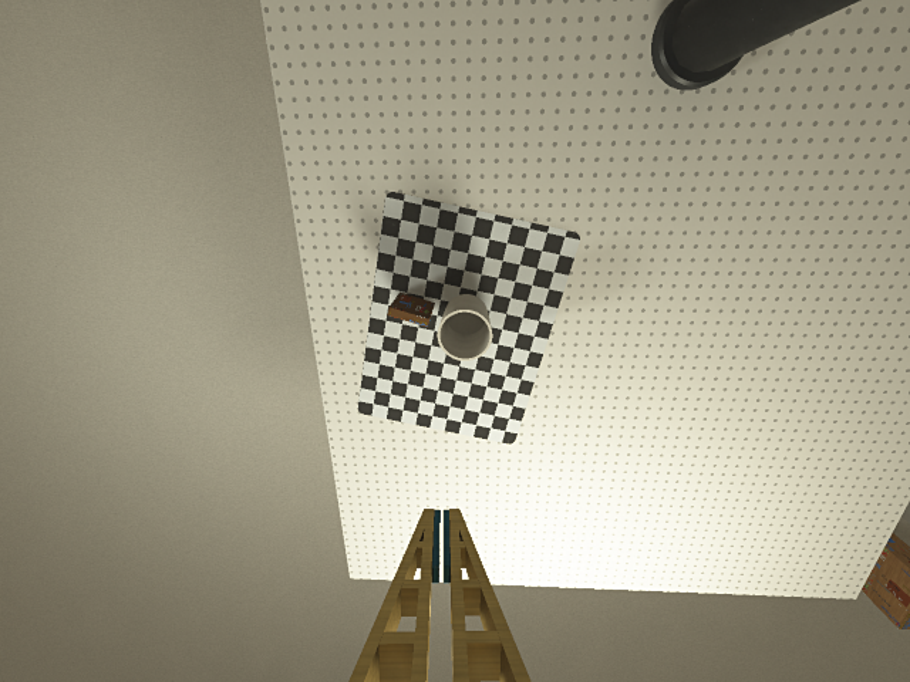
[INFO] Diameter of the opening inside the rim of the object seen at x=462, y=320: 58 millimeters
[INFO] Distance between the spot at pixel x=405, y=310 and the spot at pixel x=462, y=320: 93 millimeters
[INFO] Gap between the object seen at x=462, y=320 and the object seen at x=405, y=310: 13 millimeters
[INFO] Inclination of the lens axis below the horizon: 68°
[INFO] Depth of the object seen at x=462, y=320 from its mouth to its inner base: 73 millimeters
